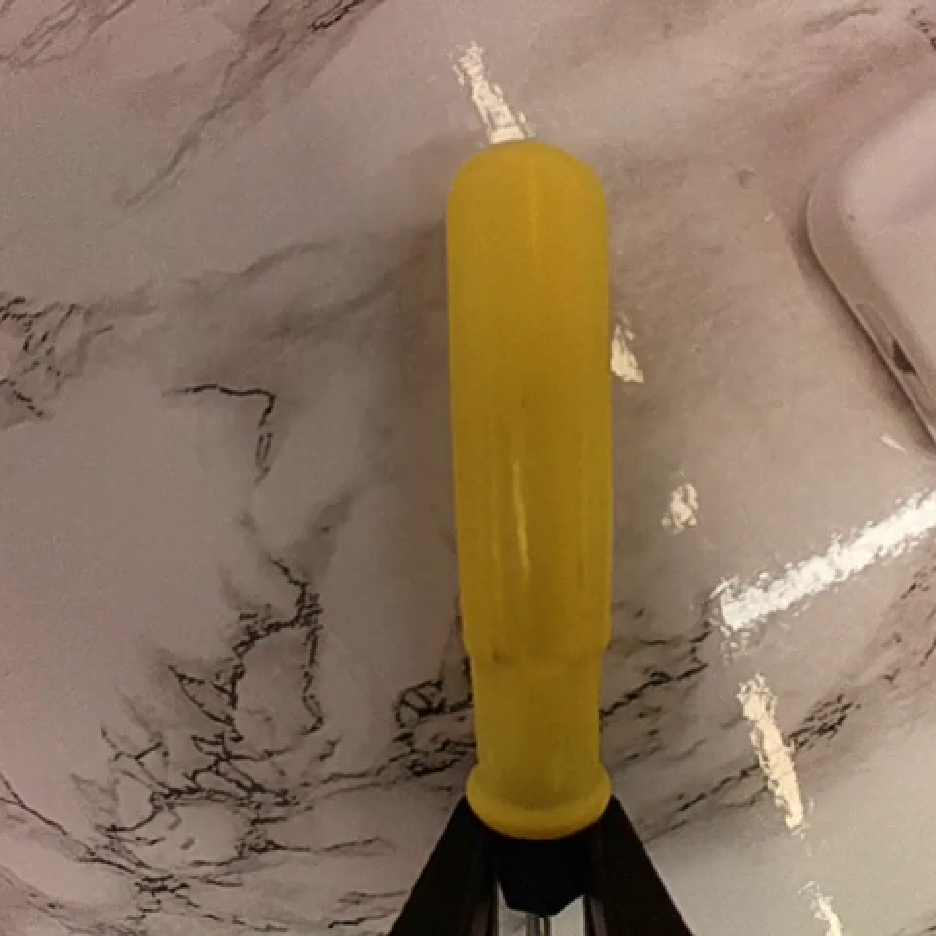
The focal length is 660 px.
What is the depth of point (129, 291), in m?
0.079
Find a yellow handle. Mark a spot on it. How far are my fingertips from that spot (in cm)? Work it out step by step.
Where the fingertips would meet: at (539, 823), depth: about 9.3 cm
Yellow handle: at (527, 209), depth: about 6.0 cm
Forward = object depth - fingertip depth = 6.0 - 9.3 = -3.3 cm
Right of the fingertips: about -0.2 cm
Down from the fingertips: about -7.9 cm
Total distance = sqrt(forward^2 + right^2 + down^2) = sqrt((-3.3)^2 + (-0.2)^2 + (-7.9)^2) = 8.6 cm
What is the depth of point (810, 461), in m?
0.083
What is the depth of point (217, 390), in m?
0.082
